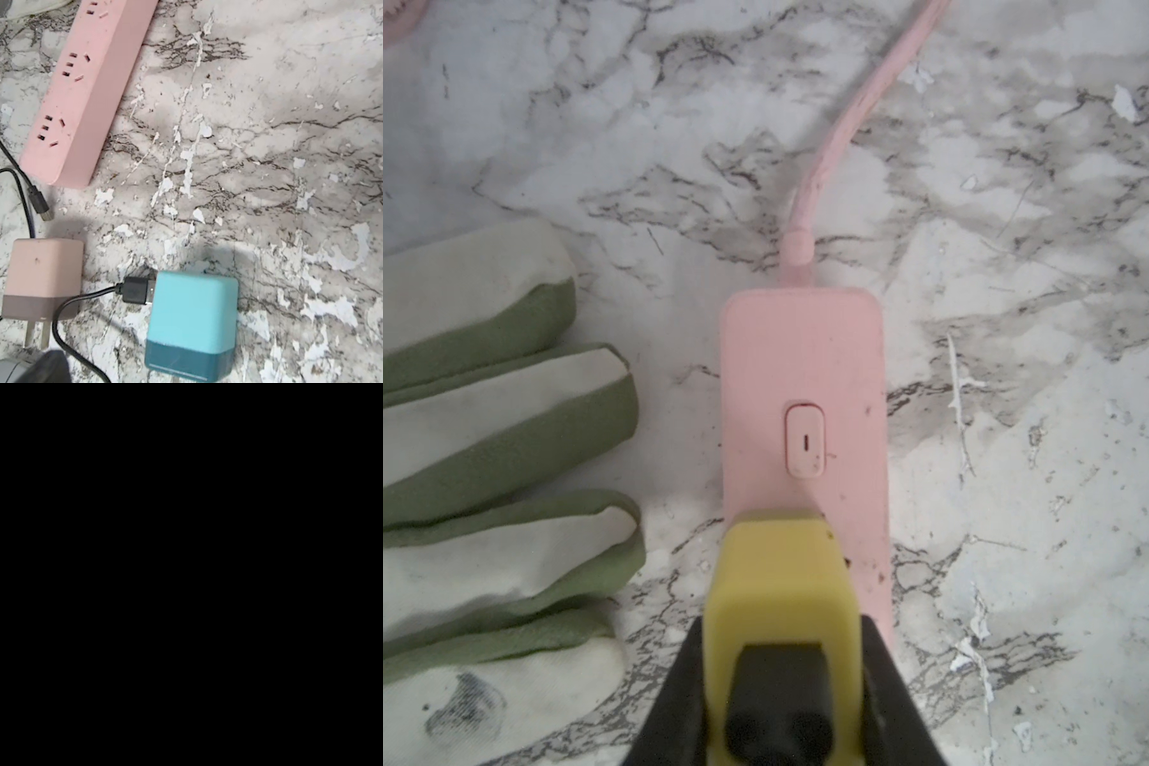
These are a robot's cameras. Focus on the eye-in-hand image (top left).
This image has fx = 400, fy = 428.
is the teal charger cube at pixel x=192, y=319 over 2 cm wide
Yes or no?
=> yes
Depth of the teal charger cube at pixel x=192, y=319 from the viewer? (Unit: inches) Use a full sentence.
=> In this image, the depth of the teal charger cube at pixel x=192, y=319 is roughly 7.7 in.
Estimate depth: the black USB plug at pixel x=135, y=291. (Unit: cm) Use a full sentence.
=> The estimated depth of the black USB plug at pixel x=135, y=291 from the camera is 23.0 cm.
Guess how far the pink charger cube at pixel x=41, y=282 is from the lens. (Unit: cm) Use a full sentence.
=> Measured from the camera, the pink charger cube at pixel x=41, y=282 is 23.7 cm away.
